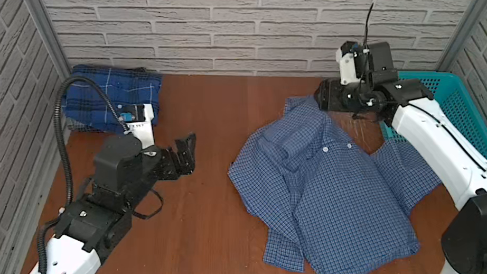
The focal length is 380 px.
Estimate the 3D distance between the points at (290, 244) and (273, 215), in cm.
7.4
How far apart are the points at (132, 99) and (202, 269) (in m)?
0.507
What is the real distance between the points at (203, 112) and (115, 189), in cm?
66.0
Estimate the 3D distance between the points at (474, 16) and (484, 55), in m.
0.111
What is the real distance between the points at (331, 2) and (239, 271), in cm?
75.1
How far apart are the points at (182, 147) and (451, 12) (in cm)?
91.1
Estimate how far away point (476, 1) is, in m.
1.033
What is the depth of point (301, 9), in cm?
107.3
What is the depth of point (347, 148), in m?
1.014
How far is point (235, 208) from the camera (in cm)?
95.4
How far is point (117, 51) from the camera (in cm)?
119.7
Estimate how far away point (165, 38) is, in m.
1.163
